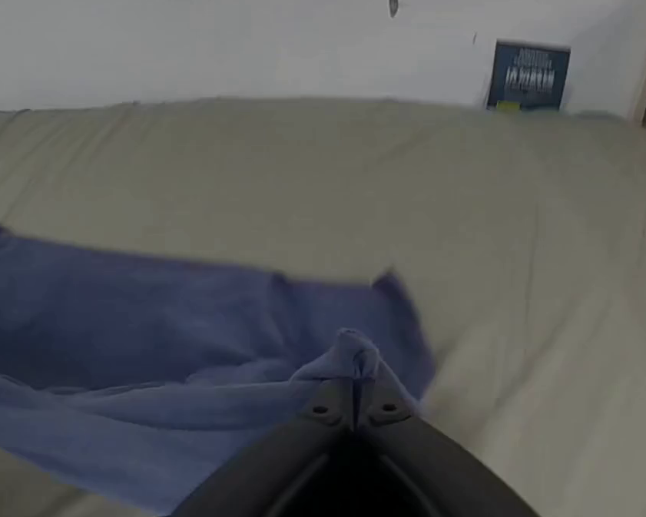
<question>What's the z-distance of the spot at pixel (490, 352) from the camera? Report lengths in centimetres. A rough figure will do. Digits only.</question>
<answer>37</answer>
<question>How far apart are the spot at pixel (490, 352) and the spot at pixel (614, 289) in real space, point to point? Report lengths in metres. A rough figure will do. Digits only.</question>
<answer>0.17</answer>
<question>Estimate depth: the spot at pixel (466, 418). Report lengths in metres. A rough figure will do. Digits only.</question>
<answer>0.32</answer>
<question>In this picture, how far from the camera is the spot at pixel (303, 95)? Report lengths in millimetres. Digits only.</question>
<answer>870</answer>
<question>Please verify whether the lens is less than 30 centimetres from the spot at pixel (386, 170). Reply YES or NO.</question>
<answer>NO</answer>
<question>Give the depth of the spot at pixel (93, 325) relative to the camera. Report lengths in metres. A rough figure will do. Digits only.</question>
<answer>0.39</answer>
